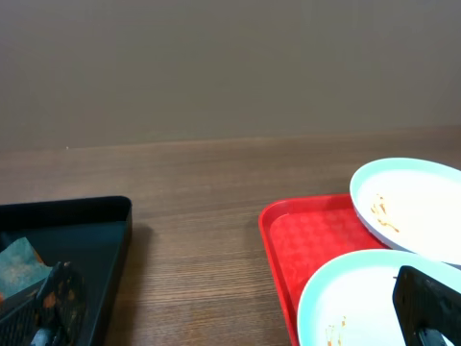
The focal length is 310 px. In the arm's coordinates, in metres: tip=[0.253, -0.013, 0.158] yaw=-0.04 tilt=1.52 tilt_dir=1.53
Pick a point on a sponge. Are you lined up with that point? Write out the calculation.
Sponge: pixel (10, 269)
Going straight down, the gripper lands: below the image
Offset right in the image ≈ -0.211 m
Offset up in the image ≈ 0.136 m
Image right, in the arm's axes = (cos(yaw), sin(yaw)) = (cos(-0.04), sin(-0.04)) = (0.999, -0.040)
Image up, in the arm's axes = (-sin(yaw), cos(yaw)) = (0.040, 0.999)
Move = offset right · image right + offset up · image up = -0.211 · (0.999, -0.040) + 0.136 · (0.040, 0.999) = (-0.205, 0.144) m
Target = tip + move = (0.253, -0.013) + (-0.205, 0.144) = (0.048, 0.131) m
Length of the move = √((-0.205)² + 0.144²) = 0.251 m
Lined up (within 0.02 m)? 0.251 ≥ 0.02, so no
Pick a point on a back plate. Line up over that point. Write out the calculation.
Back plate: pixel (436, 211)
Going straight down, the gripper lands: below the image
Offset right in the image ≈ 0.239 m
Offset up in the image ≈ 0.243 m
Image right, in the arm's axes = (cos(yaw), sin(yaw)) = (cos(-0.04), sin(-0.04)) = (0.999, -0.040)
Image up, in the arm's axes = (-sin(yaw), cos(yaw)) = (0.040, 0.999)
Move = offset right · image right + offset up · image up = 0.239 · (0.999, -0.040) + 0.243 · (0.040, 0.999) = (0.248, 0.233) m
Target = tip + move = (0.253, -0.013) + (0.248, 0.233) = (0.501, 0.220) m
Length of the move = √(0.248² + 0.233²) = 0.340 m
Already lined up (within 0.02 m)? 0.340 ≥ 0.02, so no
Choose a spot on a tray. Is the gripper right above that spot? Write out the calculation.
Tray: pixel (292, 239)
Going straight down, the gripper lands: below the image
Offset right in the image ≈ 0.058 m
Offset up in the image ≈ 0.207 m
Image right, in the arm's axes = (cos(yaw), sin(yaw)) = (cos(-0.04), sin(-0.04)) = (0.999, -0.040)
Image up, in the arm's axes = (-sin(yaw), cos(yaw)) = (0.040, 0.999)
Move = offset right · image right + offset up · image up = 0.058 · (0.999, -0.040) + 0.207 · (0.040, 0.999) = (0.066, 0.204) m
Target = tip + move = (0.253, -0.013) + (0.066, 0.204) = (0.319, 0.191) m
Length of the move = √(0.066² + 0.204²) = 0.214 m
Lined up (within 0.02 m)? 0.214 ≥ 0.02, so no
